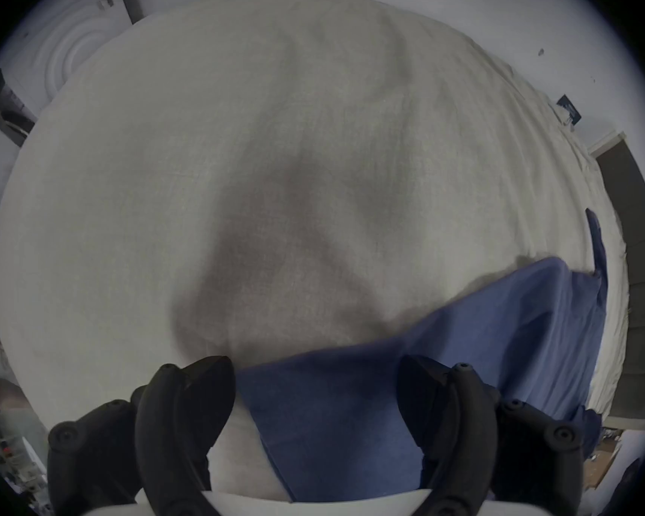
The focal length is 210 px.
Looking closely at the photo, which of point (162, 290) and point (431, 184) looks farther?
point (431, 184)

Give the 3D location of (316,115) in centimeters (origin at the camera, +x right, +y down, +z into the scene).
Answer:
(-0.3, -8.5, 10.9)

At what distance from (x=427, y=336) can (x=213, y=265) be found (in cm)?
10.7

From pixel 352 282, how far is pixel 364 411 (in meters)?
0.065

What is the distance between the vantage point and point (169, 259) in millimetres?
85

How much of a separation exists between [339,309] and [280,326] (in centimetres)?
2.6

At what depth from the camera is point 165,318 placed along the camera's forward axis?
0.263 ft

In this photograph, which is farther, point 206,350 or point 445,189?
point 445,189

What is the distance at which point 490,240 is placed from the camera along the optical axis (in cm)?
10.7

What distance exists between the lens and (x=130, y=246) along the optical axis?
0.274 feet

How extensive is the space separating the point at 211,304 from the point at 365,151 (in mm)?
109

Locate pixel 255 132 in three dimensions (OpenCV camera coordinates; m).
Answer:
(-0.037, -0.071, 0.102)

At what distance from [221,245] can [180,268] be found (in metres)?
0.023

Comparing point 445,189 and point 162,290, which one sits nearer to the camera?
point 162,290

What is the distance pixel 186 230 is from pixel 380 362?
11.2 centimetres

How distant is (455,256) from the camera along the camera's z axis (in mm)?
101

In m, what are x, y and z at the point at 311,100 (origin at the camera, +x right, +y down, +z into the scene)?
(-0.006, -0.100, 0.111)

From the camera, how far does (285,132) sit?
10.4 cm

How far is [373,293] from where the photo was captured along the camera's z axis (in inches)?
3.66

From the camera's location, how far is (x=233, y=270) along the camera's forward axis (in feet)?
0.288

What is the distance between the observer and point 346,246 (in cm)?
9.5
